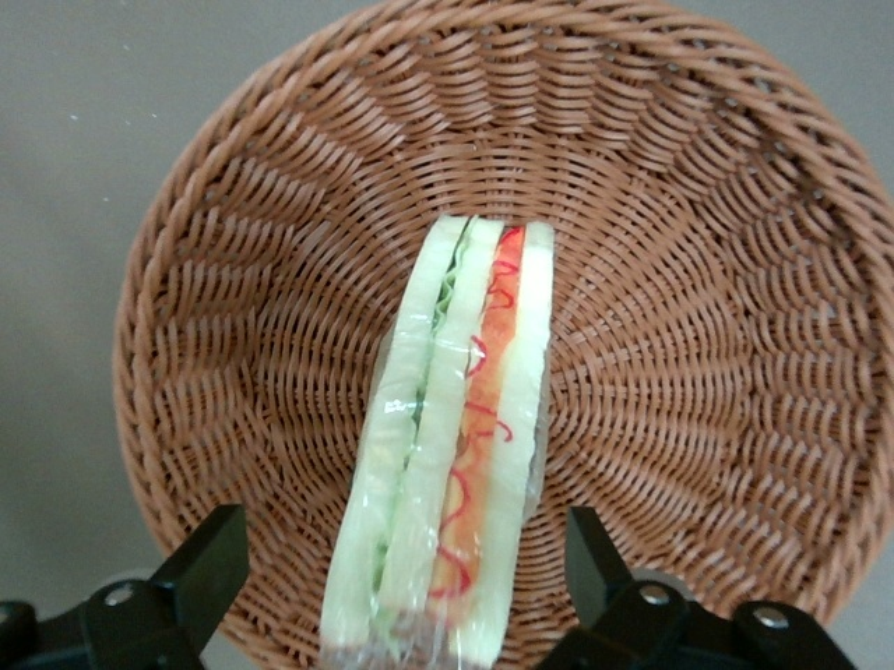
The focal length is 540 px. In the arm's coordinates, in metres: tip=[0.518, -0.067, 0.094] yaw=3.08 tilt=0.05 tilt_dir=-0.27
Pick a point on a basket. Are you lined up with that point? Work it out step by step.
Basket: at (721, 217)
Going straight down, the gripper lands at: (410, 515)
Error right in the image ≈ 0.120 m
Error up in the image ≈ 0.092 m
Image right, in the arm's axes = (cos(yaw), sin(yaw)) = (cos(3.08), sin(3.08)) = (-0.998, 0.062)
Image up, in the arm's axes = (-sin(yaw), cos(yaw)) = (-0.062, -0.998)
Move = error right · image right + error up · image up = 0.120 · (-0.998, 0.062) + 0.092 · (-0.062, -0.998) = (-0.125, -0.084) m
New position = tip + move = (0.518, -0.067) + (-0.125, -0.084) = (0.393, -0.151) m
Distance to move = √((-0.125)² + (-0.084)²) = 0.151 m
Lined up (within 0.02 m)? 0.151 ≥ 0.02, so no
